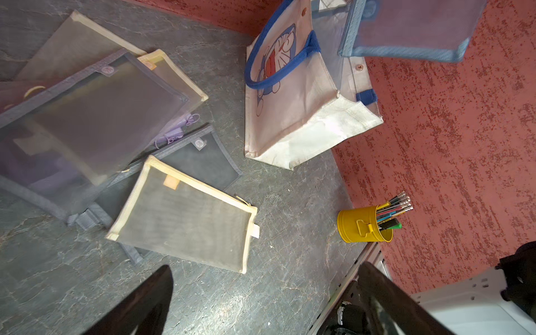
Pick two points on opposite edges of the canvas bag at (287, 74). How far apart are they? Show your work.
Actual span ≈ 27.9 cm
Edge pixels: (264, 28), (326, 149)
Span in the image = √((326 - 264)² + (149 - 28)²) = 136 px
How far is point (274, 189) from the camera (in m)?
0.456
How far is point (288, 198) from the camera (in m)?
0.475
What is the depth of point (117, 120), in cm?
27.2
